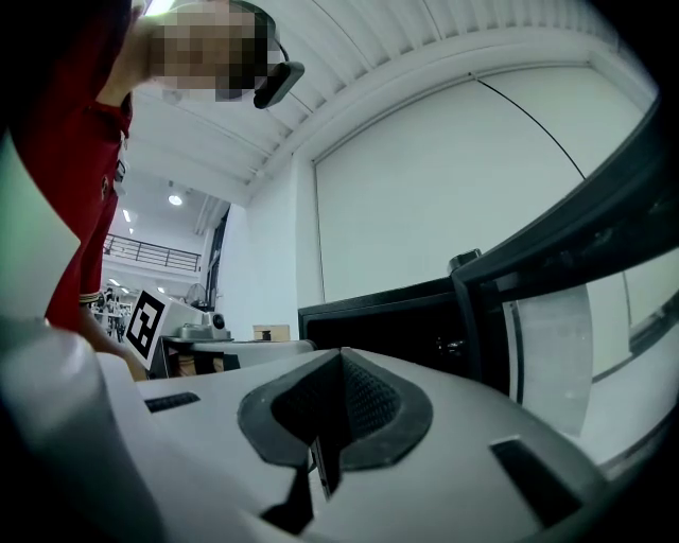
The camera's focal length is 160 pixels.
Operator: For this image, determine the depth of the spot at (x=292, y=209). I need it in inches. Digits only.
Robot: 49.9
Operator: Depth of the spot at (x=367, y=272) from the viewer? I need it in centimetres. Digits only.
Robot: 100.4
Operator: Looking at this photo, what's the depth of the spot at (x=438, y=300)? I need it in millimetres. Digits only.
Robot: 200
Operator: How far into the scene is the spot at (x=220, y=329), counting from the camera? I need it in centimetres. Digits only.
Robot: 15.3
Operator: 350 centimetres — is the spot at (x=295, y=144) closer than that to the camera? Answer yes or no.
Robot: yes
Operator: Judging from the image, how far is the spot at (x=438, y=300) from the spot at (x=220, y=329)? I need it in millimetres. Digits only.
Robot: 279
